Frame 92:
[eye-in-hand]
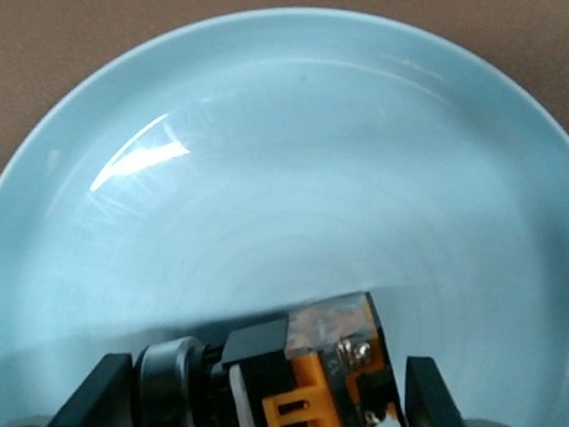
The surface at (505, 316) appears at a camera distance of 17 cm.
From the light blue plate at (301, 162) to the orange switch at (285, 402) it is 6 cm.
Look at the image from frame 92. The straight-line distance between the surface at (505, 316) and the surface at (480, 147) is 5 cm.
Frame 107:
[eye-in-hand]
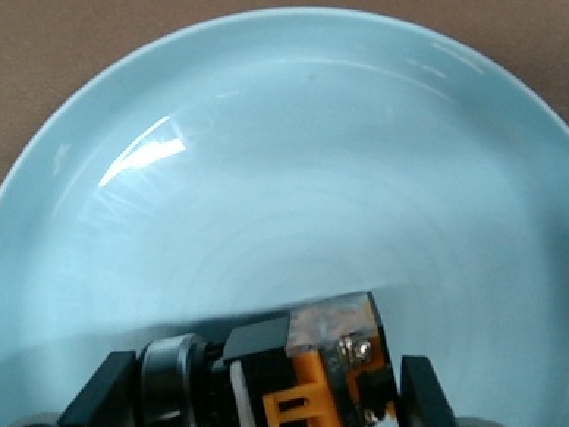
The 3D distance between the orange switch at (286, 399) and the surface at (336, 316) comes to 3 cm.
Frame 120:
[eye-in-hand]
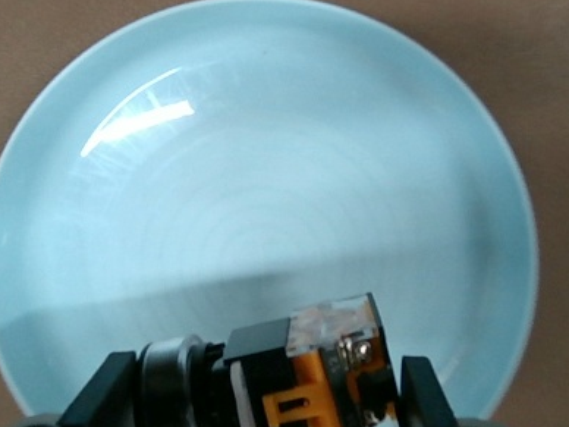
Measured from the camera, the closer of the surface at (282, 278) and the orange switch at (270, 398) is the orange switch at (270, 398).
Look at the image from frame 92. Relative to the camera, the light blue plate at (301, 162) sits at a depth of 16 cm.
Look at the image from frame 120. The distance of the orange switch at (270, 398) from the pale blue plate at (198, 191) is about 8 cm.
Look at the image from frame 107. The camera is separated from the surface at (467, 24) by 16 cm.
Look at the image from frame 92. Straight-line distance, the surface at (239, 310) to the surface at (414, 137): 7 cm.
